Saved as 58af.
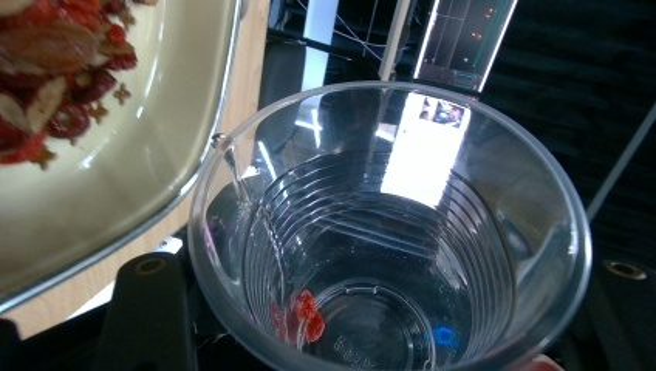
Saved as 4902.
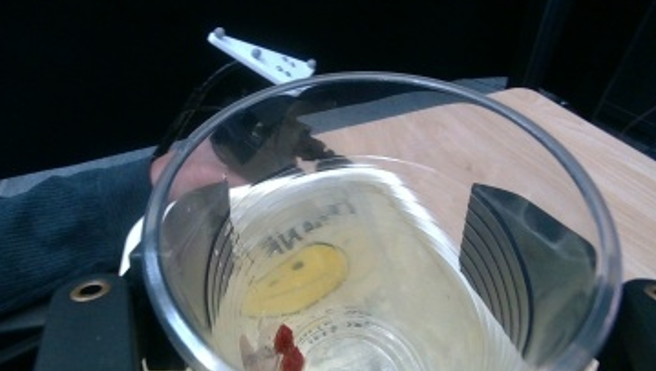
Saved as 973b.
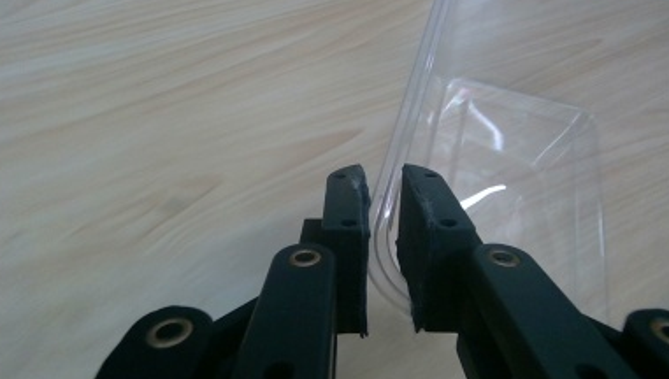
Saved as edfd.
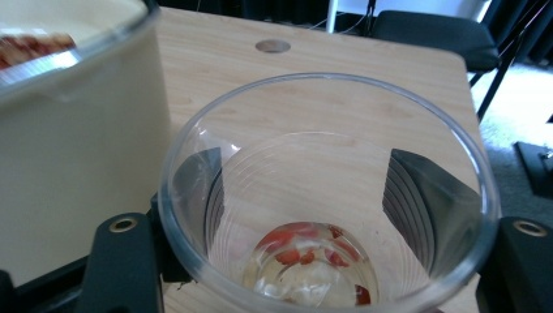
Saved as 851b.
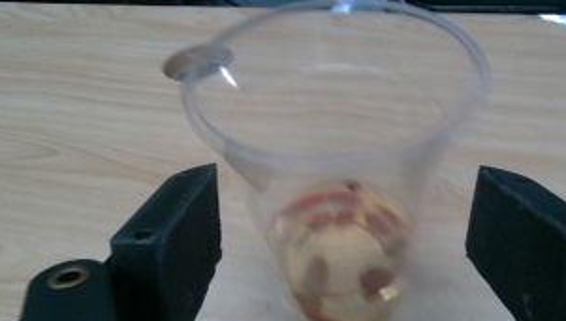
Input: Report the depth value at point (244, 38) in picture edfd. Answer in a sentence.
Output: From the lens, point (244, 38) in picture edfd is about 41.2 cm away.
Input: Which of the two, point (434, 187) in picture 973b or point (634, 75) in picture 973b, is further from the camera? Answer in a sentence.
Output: As for point (434, 187) in picture 973b and point (634, 75) in picture 973b, the farther away is point (634, 75) in picture 973b.
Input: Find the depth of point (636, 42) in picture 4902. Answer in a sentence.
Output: The camera is separated from point (636, 42) in picture 4902 by 115.8 cm.
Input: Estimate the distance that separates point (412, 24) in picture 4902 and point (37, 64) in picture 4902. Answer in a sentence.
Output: Taking depth into account, point (412, 24) in picture 4902 and point (37, 64) in picture 4902 are 101.6 cm apart.
